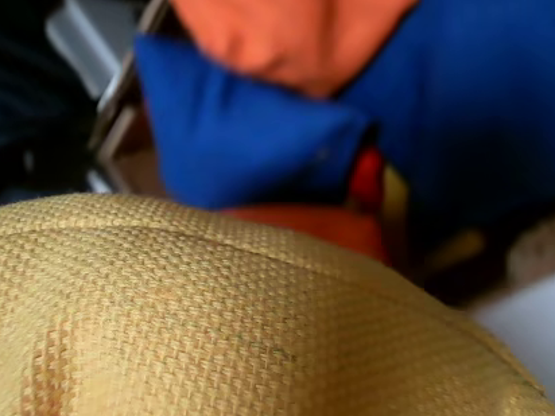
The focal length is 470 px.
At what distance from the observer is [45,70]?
1.730 ft

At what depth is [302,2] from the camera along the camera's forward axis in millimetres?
122

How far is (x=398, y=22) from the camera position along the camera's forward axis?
5.39 inches

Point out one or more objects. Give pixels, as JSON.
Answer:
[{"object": "yellow bag", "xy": [171, 369]}, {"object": "beanbags", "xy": [466, 59]}]

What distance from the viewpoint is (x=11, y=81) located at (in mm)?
509
